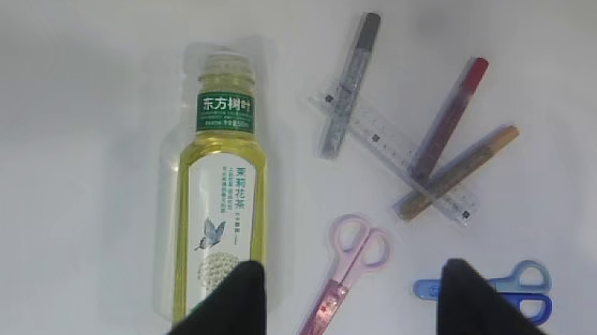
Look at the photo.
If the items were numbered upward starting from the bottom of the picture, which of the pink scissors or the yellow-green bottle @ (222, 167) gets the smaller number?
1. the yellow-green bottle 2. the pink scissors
2
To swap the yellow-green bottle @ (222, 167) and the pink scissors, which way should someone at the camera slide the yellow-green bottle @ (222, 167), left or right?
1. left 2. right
2
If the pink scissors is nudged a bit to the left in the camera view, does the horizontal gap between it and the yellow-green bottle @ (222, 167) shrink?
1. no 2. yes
2
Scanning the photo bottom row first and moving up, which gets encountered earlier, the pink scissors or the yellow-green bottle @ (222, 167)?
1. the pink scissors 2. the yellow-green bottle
1
